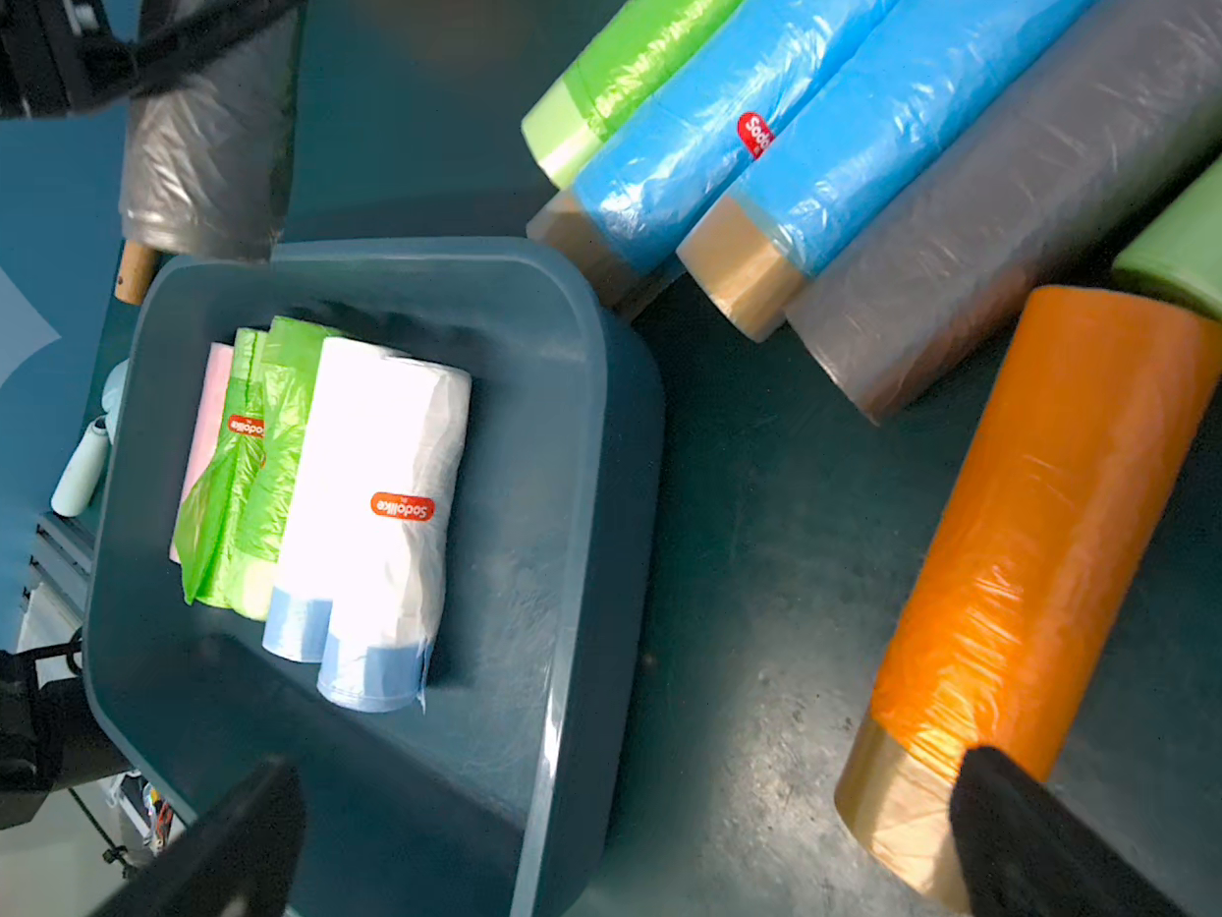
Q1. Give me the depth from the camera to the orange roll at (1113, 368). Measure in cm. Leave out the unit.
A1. 15.8

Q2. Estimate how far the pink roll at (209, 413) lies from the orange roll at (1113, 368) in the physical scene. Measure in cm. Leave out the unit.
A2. 43.2

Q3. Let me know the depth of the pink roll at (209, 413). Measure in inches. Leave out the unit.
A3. 15.7

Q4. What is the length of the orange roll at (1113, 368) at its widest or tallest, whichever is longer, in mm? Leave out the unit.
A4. 144

